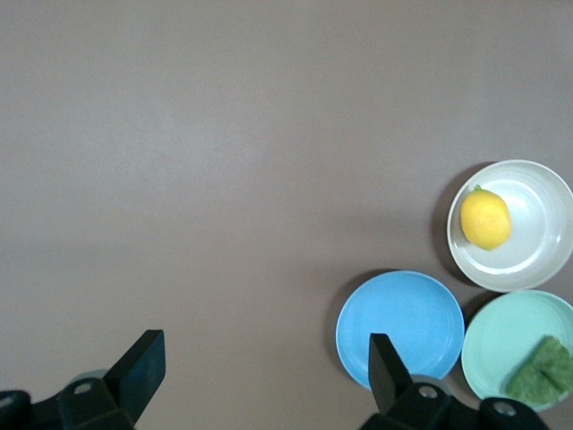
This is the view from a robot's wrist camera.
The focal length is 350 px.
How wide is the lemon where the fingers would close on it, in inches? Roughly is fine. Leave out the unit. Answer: 3
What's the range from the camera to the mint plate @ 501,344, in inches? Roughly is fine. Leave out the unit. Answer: 22
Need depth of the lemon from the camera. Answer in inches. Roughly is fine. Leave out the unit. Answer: 19
